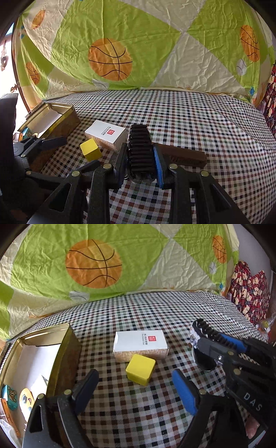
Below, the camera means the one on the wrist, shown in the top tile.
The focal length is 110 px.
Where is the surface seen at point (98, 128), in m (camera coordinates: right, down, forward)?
(-0.077, 0.019, 0.191)

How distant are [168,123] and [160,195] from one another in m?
0.150

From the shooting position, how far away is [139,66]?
0.300 metres

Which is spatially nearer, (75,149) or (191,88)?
(75,149)

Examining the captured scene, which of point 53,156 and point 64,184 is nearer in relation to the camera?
point 64,184

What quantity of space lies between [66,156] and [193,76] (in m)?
0.403

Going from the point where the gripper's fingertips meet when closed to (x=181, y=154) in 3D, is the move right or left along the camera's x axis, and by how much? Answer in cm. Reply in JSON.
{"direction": "right", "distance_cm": 6.0}

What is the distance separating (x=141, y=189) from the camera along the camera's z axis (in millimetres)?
121

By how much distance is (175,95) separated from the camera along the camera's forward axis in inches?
12.84

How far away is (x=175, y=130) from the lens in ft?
0.669

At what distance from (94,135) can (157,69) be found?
25.8 cm

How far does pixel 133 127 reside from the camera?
5.03 inches

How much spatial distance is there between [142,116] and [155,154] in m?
0.161

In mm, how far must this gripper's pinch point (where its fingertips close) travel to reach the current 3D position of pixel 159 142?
69

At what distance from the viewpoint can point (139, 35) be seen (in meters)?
0.238

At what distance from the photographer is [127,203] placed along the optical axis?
0.105 m

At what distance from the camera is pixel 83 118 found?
266 millimetres

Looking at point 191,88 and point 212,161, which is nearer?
point 212,161

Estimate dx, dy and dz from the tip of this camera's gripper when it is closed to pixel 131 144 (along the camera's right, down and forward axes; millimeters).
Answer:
(-9, -9, -19)

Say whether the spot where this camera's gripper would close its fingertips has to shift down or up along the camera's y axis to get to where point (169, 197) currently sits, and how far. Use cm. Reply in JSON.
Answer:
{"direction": "down", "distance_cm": 6.7}

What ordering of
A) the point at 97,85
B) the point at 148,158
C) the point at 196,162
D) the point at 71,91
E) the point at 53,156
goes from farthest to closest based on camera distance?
the point at 71,91
the point at 97,85
the point at 53,156
the point at 196,162
the point at 148,158

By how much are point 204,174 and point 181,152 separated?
0.078 meters

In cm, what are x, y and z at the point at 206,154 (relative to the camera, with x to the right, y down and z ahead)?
(11.8, 6.2, 15.1)

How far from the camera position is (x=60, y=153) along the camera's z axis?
6.73 inches

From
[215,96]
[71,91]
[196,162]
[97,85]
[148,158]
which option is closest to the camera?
[148,158]

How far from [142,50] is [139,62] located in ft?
0.127

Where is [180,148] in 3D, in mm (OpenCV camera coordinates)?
(61, 44, 144)
